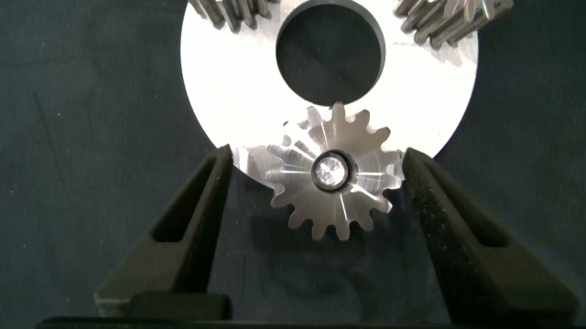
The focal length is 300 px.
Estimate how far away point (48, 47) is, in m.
0.141
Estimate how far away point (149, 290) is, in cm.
6.5
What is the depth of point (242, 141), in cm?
13.7
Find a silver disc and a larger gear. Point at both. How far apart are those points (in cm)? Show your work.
Silver disc: pixel (244, 101), depth ≈ 13.5 cm
Larger gear: pixel (336, 173), depth ≈ 11.1 cm
Offset across the image ≈ 4.9 cm
Depth offset = 13.5 − 11.1 = 2.4 cm
Distance = √(offset across the image² + depth offset²) = √(4.9² + 2.4²) = 5.5 cm
